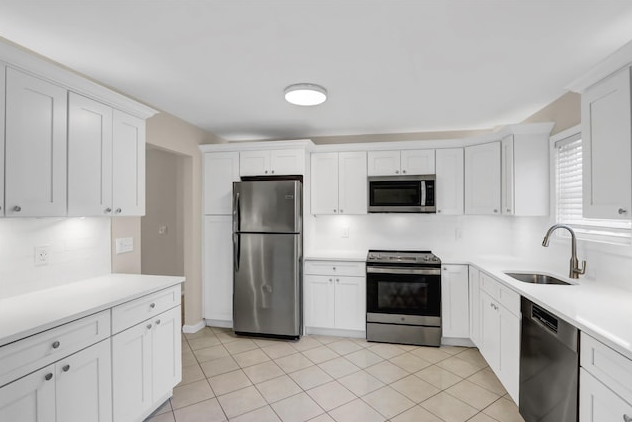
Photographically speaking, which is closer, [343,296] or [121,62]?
[121,62]

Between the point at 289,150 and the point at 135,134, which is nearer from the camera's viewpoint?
the point at 135,134

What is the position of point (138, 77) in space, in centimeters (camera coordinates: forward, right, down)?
(231, -134, -101)

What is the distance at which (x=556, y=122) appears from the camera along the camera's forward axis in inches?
108

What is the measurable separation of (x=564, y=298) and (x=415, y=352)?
1.65 m

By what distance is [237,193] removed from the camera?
341 cm

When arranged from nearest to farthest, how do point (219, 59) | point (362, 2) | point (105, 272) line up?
point (362, 2) → point (219, 59) → point (105, 272)

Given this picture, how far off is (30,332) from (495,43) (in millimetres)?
2824

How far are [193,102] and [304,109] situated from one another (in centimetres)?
104

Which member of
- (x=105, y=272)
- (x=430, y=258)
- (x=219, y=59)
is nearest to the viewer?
(x=219, y=59)

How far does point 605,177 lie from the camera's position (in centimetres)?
163

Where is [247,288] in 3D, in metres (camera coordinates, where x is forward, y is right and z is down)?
(3.43, -0.77, 0.87)

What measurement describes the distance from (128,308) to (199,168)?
221 centimetres

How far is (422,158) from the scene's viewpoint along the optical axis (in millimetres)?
3556

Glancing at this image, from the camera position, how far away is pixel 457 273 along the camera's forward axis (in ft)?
10.6

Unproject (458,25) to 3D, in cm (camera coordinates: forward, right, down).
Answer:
(165, 77, -100)

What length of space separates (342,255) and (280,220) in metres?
0.88

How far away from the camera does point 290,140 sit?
3.84 m

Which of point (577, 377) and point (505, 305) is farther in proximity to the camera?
point (505, 305)

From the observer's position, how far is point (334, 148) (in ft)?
12.2

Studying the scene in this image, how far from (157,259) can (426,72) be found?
4.61 meters

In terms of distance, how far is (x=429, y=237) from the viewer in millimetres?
3829

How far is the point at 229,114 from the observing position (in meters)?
3.20
